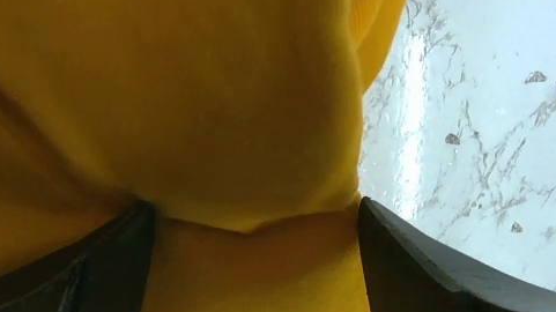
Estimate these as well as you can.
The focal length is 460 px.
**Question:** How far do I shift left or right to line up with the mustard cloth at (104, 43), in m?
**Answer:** 0.039 meters to the left

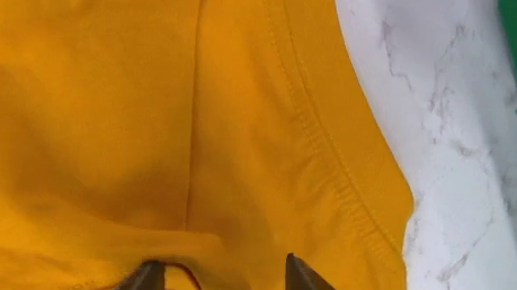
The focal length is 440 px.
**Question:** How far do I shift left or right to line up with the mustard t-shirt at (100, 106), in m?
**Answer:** 0.046 meters to the left

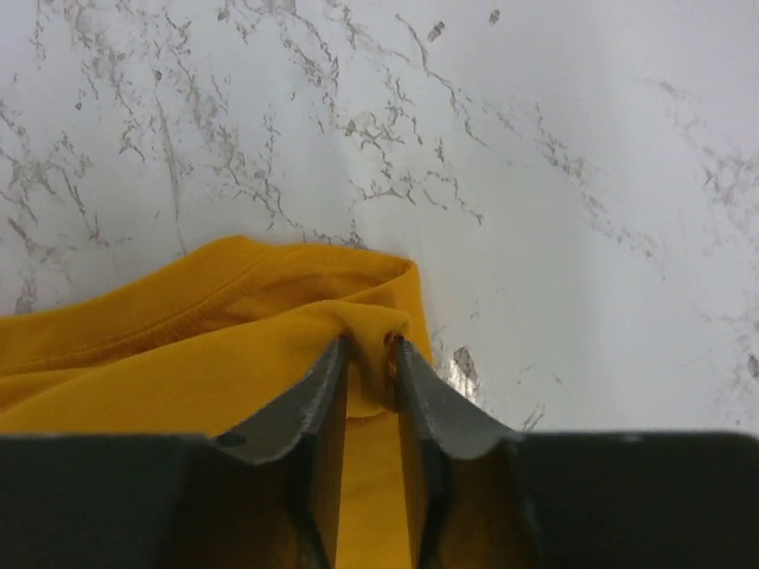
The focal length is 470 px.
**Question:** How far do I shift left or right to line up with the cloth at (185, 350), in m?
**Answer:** 0.066 meters to the left

